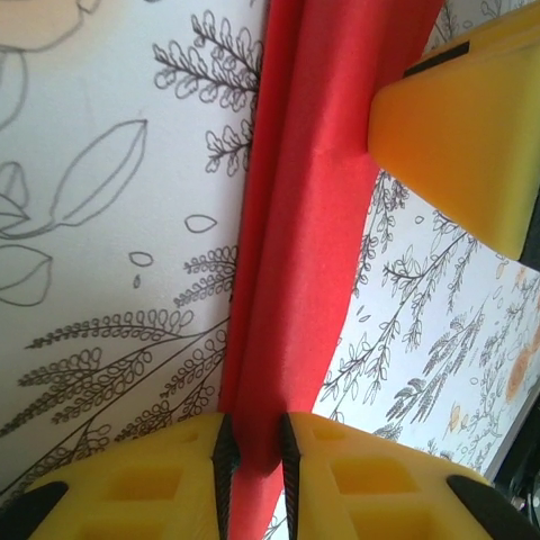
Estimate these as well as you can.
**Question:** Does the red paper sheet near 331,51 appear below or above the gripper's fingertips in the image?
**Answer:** Above.

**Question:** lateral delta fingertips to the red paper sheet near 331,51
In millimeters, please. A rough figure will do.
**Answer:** Right by 14 mm.

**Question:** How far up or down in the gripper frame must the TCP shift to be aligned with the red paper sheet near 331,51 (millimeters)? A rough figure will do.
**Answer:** Up by 73 mm.

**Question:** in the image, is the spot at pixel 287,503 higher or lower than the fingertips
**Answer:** Lower.

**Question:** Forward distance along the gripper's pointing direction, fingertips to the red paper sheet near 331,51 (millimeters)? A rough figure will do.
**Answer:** ~22 mm.

